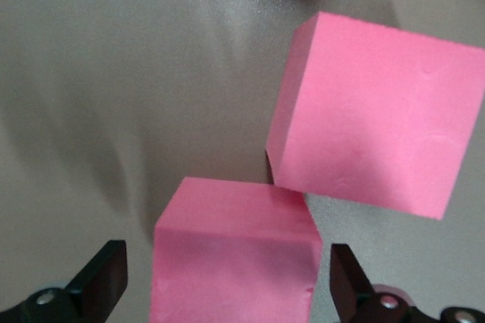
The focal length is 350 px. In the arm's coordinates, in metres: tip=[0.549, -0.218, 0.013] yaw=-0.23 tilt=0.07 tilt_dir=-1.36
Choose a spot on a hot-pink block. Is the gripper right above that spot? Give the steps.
Hot-pink block: pixel (231, 261)
Spot straight below the gripper: (229, 261)
Offset right in the image: about 0.003 m
Offset up in the image: about 0.021 m
Image right, in the arm's axes = (cos(yaw), sin(yaw)) = (cos(-0.23), sin(-0.23)) = (0.974, -0.228)
Image up, in the arm's axes = (-sin(yaw), cos(yaw)) = (0.228, 0.974)
Move = offset right * image right + offset up * image up = 0.003 * (0.974, -0.228) + 0.021 * (0.228, 0.974) = (0.008, 0.020) m
Target = tip + move = (0.549, -0.218) + (0.008, 0.020) = (0.557, -0.198) m
Length of the move = sqrt(0.008^2 + 0.020^2) = 0.022 m
Lined up (within 0.02 m)? 0.022 >= 0.02, so no
